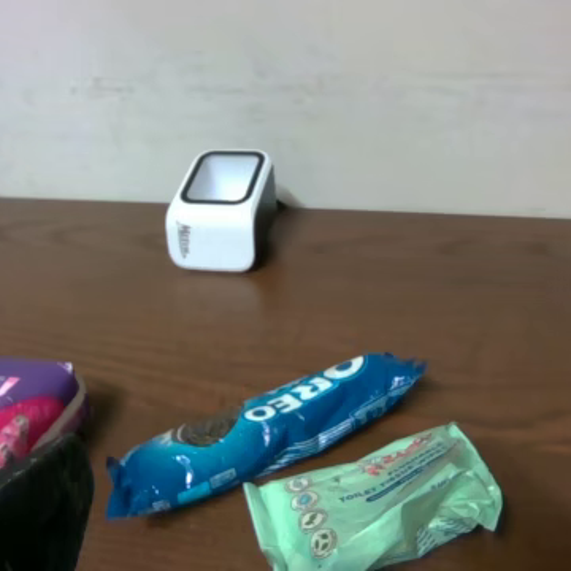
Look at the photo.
Looking at the picture, is the green packet to the right or to the left of the fingertips?
Answer: right
Seen in the photo, is the blue Oreo pack positioned left or right of the green packet?
Answer: left
Using the green packet as the anchor, say whether the scanner is right or left of it in the image.
Answer: left
